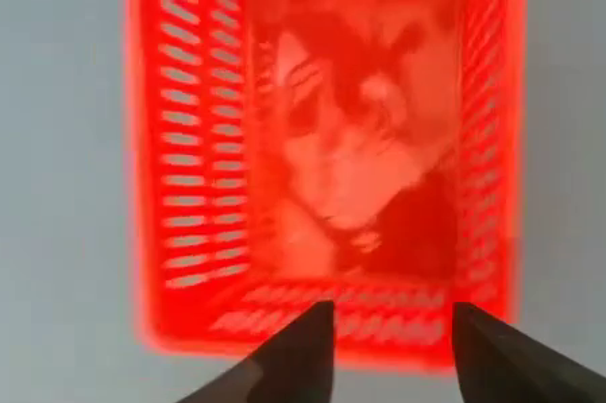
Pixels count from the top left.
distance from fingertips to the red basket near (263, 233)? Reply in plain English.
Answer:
Distance from the fingertips to the red basket near (263, 233): 9.0 centimetres.
